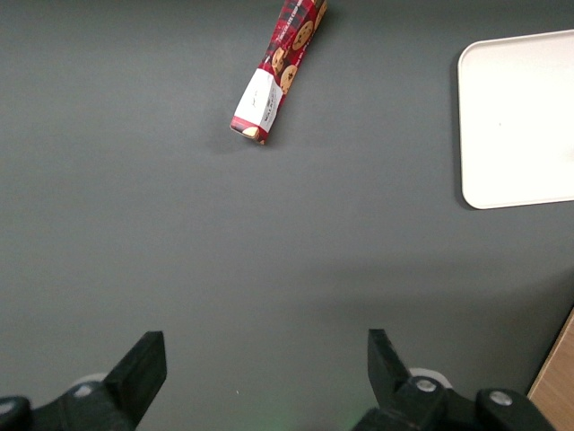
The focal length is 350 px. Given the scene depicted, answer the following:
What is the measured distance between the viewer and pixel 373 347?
13.4 cm

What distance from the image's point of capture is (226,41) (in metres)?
0.561

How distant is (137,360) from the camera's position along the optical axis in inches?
4.84

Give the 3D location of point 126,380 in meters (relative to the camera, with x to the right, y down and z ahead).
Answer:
(-0.054, 0.053, 0.115)

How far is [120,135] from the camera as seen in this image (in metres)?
0.576

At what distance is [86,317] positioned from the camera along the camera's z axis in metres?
0.626

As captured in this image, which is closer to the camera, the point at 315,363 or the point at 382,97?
the point at 382,97

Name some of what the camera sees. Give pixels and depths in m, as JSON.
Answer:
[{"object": "flat cream-white tray", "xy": [516, 121], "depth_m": 0.565}, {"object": "long dark-red cardboard cookie box", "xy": [279, 68], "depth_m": 0.498}]

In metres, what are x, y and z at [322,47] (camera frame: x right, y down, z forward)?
(0.053, -0.279, 0.558)

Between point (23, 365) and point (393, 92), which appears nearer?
point (393, 92)

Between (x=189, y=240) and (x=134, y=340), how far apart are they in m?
0.216

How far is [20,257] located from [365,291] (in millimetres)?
613

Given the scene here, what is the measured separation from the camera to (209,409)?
650mm

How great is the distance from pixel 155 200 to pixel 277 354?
34.6 cm

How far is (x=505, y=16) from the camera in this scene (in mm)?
541

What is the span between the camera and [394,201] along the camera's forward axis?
1.913 ft

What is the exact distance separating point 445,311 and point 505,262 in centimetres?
13.1
